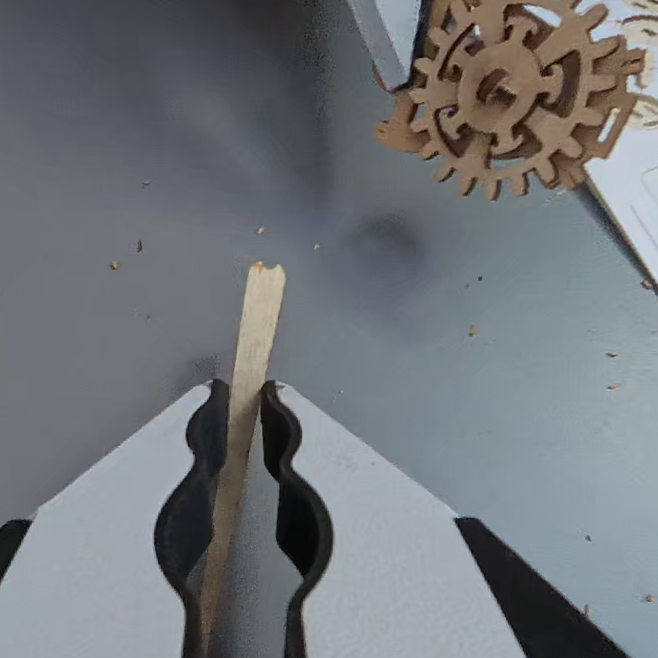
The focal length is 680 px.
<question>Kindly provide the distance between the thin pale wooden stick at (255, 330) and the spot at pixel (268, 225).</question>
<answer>approximately 5 centimeters</answer>
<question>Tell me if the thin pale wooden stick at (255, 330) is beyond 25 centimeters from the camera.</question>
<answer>no</answer>
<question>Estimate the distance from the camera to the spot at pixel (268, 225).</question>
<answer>approximately 20 centimeters</answer>
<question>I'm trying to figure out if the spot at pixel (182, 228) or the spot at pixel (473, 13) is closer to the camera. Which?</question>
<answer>the spot at pixel (473, 13)</answer>
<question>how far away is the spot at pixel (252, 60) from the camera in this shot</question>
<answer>approximately 22 centimeters</answer>
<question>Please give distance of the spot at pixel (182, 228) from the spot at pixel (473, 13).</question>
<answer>approximately 9 centimeters</answer>
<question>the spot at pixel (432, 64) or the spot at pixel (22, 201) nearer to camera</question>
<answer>the spot at pixel (432, 64)</answer>
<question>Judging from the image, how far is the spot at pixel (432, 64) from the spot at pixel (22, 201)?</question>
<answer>approximately 12 centimeters</answer>
